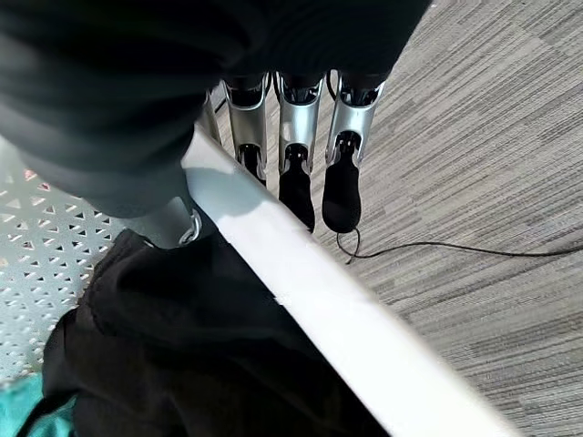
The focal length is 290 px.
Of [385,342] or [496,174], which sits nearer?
[385,342]

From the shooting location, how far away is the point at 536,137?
27.08 inches

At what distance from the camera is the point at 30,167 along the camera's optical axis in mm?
62

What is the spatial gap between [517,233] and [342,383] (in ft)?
2.480

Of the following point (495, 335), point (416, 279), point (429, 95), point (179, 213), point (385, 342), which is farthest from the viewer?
point (429, 95)

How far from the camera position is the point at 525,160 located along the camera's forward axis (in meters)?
0.688

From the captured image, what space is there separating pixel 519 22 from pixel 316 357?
119.2 cm

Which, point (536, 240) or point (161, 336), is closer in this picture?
point (161, 336)

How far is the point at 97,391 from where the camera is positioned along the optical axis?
0.482 feet

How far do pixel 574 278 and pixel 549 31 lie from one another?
26.44 inches

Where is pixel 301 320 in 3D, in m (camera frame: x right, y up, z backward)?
(0.007, -0.025, -0.079)

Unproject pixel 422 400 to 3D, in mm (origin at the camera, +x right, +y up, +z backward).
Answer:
(33, -39, -65)

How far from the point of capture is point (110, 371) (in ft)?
0.478

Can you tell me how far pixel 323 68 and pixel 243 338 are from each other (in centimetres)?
10.4

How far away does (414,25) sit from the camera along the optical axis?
75 mm

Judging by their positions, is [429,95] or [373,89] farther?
[429,95]

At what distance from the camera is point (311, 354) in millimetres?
115

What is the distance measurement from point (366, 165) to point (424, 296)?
527mm

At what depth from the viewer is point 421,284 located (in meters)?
0.761

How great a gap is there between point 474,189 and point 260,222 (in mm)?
853

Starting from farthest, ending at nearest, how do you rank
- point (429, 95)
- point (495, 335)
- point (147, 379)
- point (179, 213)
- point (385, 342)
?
point (429, 95), point (495, 335), point (147, 379), point (179, 213), point (385, 342)

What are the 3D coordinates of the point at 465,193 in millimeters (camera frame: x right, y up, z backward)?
(505, 98, -764)

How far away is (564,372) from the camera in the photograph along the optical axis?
0.517 meters
